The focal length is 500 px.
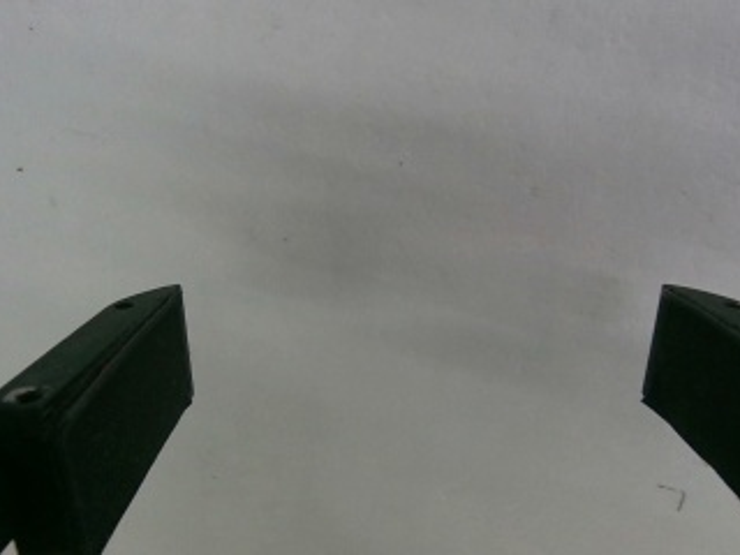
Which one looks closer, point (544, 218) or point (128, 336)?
point (128, 336)

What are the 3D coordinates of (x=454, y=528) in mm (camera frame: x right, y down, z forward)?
(23, 69, 138)

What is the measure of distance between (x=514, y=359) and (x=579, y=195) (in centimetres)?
4.1

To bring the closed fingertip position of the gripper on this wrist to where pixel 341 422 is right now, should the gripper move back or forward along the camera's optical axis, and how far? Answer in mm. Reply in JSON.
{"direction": "forward", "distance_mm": 23}

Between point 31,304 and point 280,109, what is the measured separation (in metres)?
0.09

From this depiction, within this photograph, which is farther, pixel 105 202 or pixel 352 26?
pixel 105 202

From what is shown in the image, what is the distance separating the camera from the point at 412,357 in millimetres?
126

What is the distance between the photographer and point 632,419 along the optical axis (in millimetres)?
120

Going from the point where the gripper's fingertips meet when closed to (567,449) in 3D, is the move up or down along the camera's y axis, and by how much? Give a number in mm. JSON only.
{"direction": "down", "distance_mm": 37}

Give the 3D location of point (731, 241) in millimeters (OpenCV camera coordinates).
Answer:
(77, -8, 106)

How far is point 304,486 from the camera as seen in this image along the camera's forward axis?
5.64 inches

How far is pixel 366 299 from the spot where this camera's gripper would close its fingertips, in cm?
1.5

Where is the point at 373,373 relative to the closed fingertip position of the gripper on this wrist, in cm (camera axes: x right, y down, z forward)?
(-0.8, 1.8, 1.7)

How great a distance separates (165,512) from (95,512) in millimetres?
108

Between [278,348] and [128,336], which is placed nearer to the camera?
[128,336]

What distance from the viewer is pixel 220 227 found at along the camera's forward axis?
12.6 cm

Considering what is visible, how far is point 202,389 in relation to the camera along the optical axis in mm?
141

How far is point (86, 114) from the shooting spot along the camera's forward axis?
0.408 ft

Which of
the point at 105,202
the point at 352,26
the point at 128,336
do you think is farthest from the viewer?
the point at 105,202

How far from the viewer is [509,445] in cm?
12.8

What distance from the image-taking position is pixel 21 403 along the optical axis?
0.06 metres

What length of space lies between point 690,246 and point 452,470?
7.9cm

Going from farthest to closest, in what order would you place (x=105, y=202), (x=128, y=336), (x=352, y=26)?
(x=105, y=202) → (x=352, y=26) → (x=128, y=336)

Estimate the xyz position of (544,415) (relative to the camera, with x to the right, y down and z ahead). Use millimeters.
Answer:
(43, 34, 124)

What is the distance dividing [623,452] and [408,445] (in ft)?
0.17

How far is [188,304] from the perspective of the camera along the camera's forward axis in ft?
0.44

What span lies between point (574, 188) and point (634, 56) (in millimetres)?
28
